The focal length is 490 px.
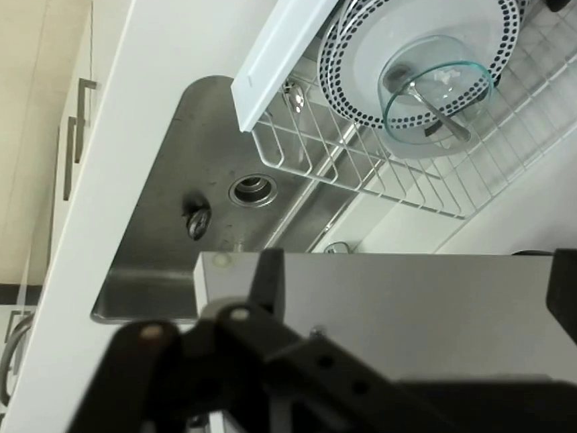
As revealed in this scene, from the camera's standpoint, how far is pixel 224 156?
1.08 meters

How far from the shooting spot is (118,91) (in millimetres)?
713

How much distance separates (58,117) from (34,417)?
0.98m

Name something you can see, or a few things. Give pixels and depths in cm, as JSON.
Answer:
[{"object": "sink", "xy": [212, 205], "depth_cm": 118.5}]

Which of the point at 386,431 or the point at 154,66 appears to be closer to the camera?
the point at 386,431

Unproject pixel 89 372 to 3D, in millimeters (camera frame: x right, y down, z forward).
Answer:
(-495, 391, 1276)

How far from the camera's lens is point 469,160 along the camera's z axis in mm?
878

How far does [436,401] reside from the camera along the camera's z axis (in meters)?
0.09

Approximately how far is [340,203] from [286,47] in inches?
22.83

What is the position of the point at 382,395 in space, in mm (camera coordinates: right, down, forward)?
(16, 30, 82)

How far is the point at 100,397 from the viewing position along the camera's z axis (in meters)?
0.09

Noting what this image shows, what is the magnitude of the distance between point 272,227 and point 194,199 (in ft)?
0.70

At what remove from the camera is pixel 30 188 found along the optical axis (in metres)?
2.01

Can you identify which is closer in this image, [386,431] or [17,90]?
[386,431]

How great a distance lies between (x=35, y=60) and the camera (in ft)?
5.29

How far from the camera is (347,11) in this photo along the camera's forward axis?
57.8cm

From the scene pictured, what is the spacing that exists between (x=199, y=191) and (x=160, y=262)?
0.26 metres

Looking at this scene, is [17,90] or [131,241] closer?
[131,241]
